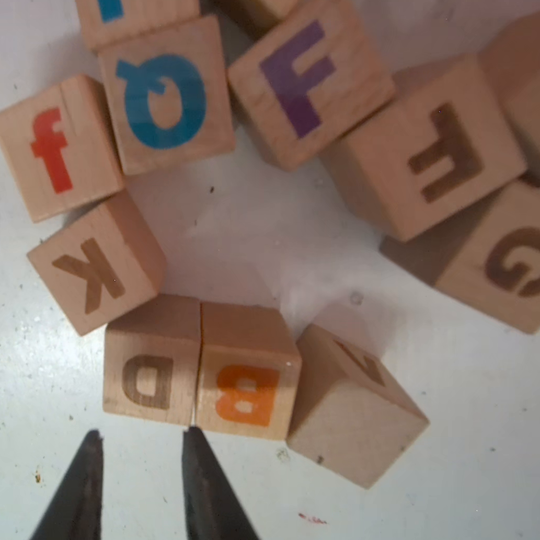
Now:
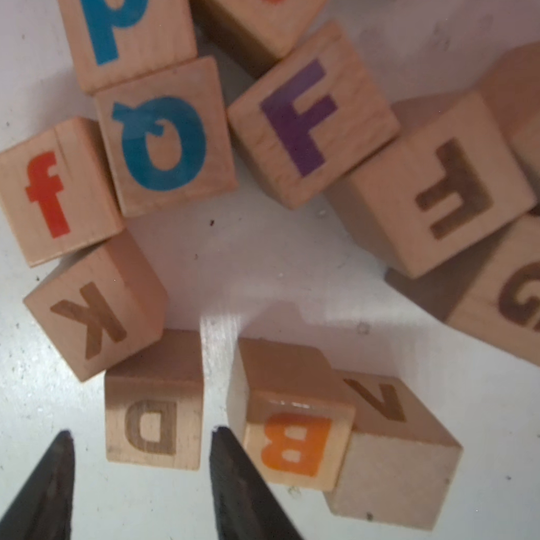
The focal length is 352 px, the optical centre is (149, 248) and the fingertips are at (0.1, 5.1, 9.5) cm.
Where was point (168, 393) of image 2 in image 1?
[166, 350]
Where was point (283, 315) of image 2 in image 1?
[278, 283]
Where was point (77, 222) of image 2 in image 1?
[80, 178]
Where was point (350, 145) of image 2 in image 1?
[346, 107]
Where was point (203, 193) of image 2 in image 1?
[202, 152]
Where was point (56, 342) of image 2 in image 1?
[57, 295]
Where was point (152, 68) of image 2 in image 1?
[156, 26]
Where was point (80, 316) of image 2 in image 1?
[80, 271]
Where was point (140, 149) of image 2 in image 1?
[142, 107]
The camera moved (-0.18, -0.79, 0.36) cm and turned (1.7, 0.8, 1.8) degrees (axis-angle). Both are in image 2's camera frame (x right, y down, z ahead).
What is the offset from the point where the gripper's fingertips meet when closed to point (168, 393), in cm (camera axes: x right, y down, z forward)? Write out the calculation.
Same point in image 1: (166, 350)
Lens distortion: small, but non-square pixels can throw off triangulation
Depth ≈ 10.3 cm
Right of the camera ≈ 0.6 cm
Down from the camera ≈ 4.0 cm
From the fingertips = (right, down, depth) - fingertips = (0.6, 4.0, 10.3) - (0.1, 5.1, 9.5) = (0.5, -1.1, 0.8) cm
Between the fingers? maybe
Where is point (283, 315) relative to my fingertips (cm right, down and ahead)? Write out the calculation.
Same point in image 1: (278, 283)
Lens distortion: small, but non-square pixels can throw off triangulation
Depth ≈ 12.4 cm
Right of the camera ≈ 4.7 cm
Down from the camera ≈ 2.2 cm
From the fingertips = (right, down, depth) - fingertips = (4.7, 2.2, 12.4) - (0.1, 5.1, 9.5) = (4.6, -2.9, 2.9) cm
Between the fingers? no
